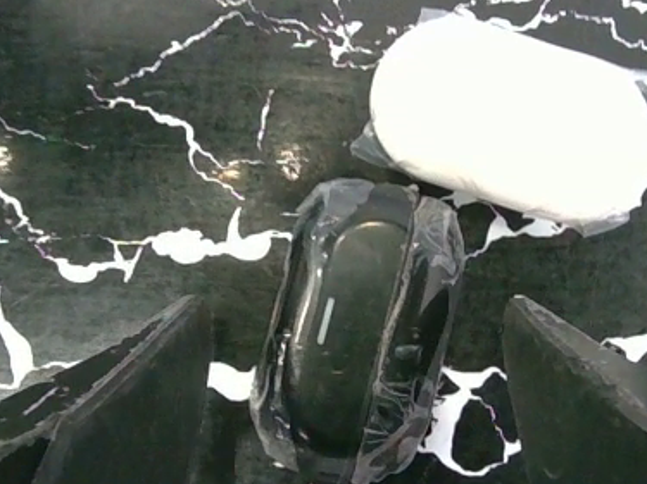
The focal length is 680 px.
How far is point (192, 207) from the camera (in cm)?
16.8
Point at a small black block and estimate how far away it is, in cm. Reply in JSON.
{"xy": [358, 329], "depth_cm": 14.1}
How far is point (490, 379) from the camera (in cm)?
16.5
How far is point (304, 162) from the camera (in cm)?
17.1
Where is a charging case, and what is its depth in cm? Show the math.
Pixel: (513, 123)
Endpoints: (489, 204), (542, 42)
Size in the image = √((542 − 489)² + (204 − 42)²) = 170 px
True size ≈ 4.0 cm
Depth = focal length × true size ÷ size in the image = 680 × 4.0 ÷ 170 = 16.0 cm
